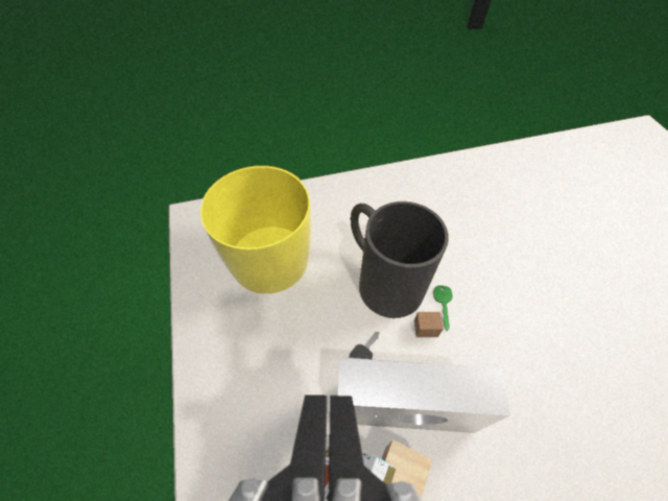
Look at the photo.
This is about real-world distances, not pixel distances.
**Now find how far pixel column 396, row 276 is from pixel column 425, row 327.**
about 7.5 centimetres

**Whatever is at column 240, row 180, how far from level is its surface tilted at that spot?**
about 89 degrees

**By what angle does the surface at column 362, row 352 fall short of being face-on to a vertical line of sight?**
about 1 degree

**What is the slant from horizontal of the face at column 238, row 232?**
about 83 degrees

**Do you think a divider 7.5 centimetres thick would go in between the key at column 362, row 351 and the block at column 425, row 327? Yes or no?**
no

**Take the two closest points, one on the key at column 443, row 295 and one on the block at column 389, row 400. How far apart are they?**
about 5.9 centimetres

